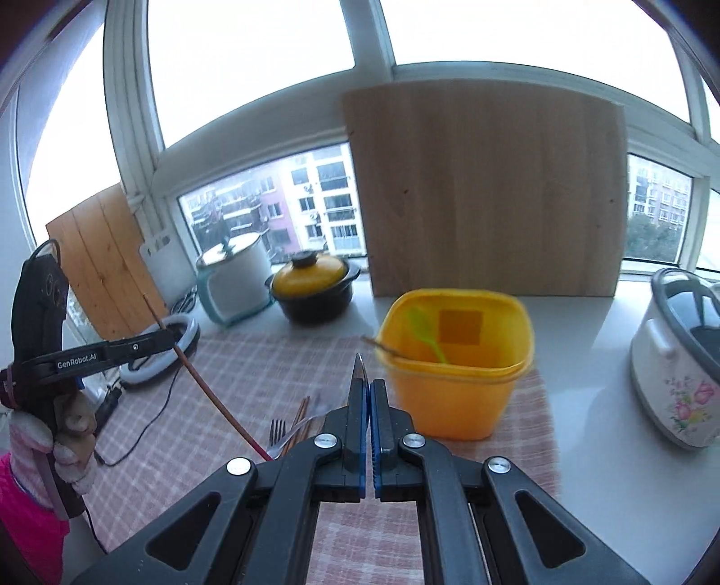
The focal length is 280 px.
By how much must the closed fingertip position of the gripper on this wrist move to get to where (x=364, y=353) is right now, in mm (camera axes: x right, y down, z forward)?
(3, 28, 313)

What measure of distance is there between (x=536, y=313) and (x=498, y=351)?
0.707 ft

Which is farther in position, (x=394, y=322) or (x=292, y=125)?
(x=292, y=125)

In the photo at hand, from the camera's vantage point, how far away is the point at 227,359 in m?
0.489

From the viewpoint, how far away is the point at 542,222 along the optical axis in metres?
0.406

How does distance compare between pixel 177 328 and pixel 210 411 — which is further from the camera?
pixel 177 328

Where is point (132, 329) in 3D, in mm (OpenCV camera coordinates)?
(-635, 45, 571)

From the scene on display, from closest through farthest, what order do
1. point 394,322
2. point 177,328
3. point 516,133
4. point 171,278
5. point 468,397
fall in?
1. point 468,397
2. point 394,322
3. point 516,133
4. point 177,328
5. point 171,278

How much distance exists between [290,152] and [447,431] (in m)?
0.594

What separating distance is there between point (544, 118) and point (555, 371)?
420 mm

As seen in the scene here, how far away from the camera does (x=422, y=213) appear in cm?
46.4

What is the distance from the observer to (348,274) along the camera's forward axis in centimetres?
50.8

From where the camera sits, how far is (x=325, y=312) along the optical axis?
510mm

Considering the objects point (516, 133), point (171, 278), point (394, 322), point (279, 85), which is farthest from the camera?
point (171, 278)

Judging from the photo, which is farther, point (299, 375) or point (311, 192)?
point (311, 192)

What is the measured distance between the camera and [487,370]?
0.649ft

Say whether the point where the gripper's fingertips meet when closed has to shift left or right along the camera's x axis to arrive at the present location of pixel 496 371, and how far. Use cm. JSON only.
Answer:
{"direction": "right", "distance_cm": 10.4}

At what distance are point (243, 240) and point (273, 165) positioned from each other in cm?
20.7

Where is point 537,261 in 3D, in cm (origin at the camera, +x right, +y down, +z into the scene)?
(33.3, -9.8, 44.4)

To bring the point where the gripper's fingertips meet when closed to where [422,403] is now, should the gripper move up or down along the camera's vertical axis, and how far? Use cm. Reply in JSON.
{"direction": "down", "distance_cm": 5.3}

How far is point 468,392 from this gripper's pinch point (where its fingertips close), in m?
0.133

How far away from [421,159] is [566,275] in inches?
14.04

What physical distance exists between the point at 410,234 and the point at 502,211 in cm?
17.8

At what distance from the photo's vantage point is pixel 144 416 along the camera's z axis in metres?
0.387

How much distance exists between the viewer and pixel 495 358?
307 millimetres

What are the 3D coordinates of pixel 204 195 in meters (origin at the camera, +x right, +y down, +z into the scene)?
(-0.470, -0.349, 0.679)

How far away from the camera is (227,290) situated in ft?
1.780
